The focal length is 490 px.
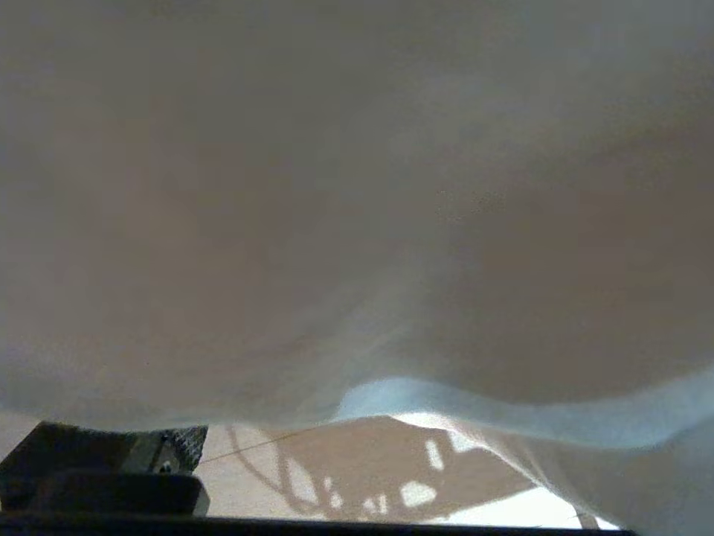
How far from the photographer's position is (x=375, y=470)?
63.5cm

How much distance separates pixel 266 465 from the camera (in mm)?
664

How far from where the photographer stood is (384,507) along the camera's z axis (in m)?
0.63

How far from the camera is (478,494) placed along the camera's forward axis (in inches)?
23.90

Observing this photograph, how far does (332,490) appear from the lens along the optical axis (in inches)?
25.44

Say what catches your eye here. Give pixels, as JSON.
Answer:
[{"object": "duvet hem", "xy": [580, 425]}]

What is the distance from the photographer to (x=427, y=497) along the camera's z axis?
0.62 m
